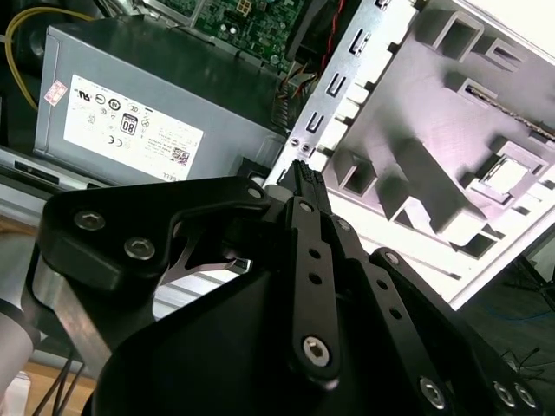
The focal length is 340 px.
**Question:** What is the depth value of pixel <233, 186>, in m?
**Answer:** Around 0.115 m

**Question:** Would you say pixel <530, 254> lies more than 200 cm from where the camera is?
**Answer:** Nope

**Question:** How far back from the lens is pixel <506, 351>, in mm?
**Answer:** Around 1871 mm

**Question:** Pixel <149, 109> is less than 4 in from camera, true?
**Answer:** Nope

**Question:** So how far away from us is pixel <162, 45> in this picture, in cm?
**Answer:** Around 24.2 cm

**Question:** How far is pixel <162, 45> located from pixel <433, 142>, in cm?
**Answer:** Around 27.7 cm

